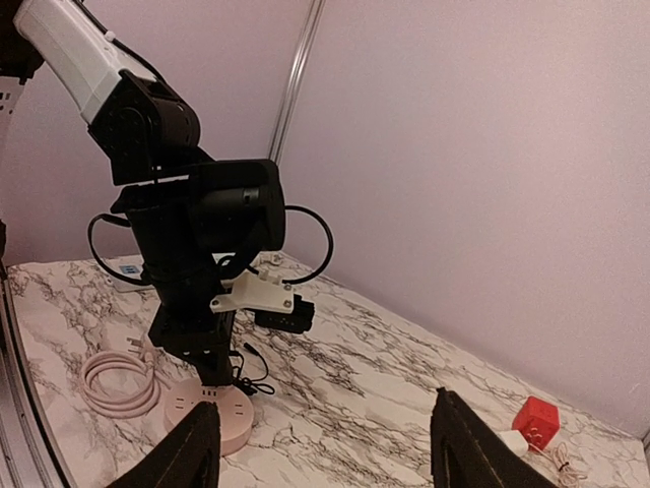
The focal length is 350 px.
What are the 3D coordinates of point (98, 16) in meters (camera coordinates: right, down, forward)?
(-0.432, -0.444, 0.500)

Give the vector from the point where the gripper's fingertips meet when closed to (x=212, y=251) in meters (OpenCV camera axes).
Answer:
(-0.078, -0.044, 0.160)

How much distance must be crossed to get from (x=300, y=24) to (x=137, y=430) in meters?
1.053

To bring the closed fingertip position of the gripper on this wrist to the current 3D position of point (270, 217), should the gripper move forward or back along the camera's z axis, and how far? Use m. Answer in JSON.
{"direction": "forward", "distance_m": 0.148}

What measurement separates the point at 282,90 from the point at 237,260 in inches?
33.20

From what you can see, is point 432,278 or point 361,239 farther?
point 361,239

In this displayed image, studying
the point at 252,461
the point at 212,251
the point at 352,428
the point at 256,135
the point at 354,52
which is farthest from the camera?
the point at 256,135

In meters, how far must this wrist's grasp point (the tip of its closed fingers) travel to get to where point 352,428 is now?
0.370

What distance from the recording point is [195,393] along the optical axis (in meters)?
0.357

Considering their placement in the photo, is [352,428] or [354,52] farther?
[354,52]

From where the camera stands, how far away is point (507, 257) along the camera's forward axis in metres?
0.653

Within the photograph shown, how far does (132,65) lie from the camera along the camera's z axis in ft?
0.771

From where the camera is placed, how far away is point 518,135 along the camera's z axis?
0.623 metres

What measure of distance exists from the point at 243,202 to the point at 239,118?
2.418 ft

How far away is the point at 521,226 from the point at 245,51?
0.785m

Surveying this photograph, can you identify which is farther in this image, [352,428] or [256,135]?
[256,135]

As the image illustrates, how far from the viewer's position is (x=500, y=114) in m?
0.642

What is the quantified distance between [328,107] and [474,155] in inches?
16.48

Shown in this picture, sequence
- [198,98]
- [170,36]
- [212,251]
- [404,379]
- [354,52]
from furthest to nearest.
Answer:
[354,52]
[198,98]
[170,36]
[404,379]
[212,251]

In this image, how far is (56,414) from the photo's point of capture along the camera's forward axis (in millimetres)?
274

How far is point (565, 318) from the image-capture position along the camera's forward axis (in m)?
0.577

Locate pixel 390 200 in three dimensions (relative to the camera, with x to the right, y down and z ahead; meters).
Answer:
(0.175, -0.096, 0.812)

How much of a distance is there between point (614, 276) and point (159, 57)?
3.452ft

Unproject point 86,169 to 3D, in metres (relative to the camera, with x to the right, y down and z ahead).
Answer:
(-0.482, -0.151, 0.617)

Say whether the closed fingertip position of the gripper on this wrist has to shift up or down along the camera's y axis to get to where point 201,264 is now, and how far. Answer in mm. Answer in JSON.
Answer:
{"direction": "up", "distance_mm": 33}

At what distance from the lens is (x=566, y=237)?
22.69 inches

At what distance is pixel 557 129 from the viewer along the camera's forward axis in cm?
57.1
